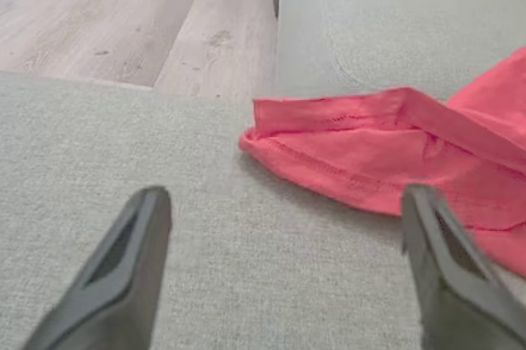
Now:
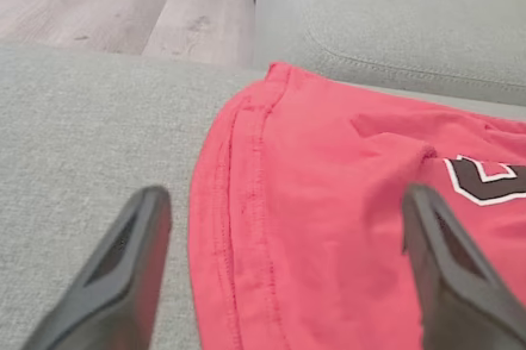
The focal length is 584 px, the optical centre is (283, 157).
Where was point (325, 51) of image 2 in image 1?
[353, 83]
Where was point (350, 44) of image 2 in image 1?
[379, 75]
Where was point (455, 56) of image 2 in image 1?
hidden
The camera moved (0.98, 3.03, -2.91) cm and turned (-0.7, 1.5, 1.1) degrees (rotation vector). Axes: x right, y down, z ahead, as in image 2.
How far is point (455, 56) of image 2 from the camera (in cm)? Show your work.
Same point in image 1: hidden, so can't triangulate
Depth by eye ≈ 66.8 cm
